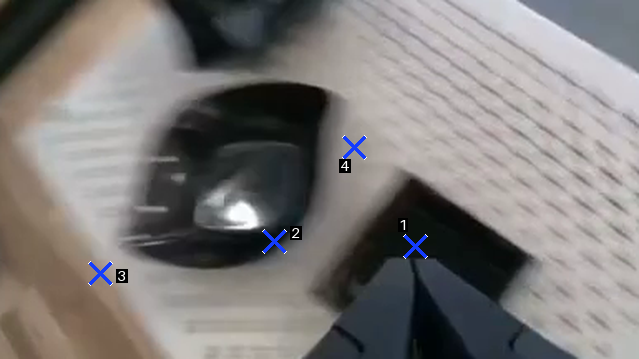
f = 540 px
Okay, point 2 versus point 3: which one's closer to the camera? point 2
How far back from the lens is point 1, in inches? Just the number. 9
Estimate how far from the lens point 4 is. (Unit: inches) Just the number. 10
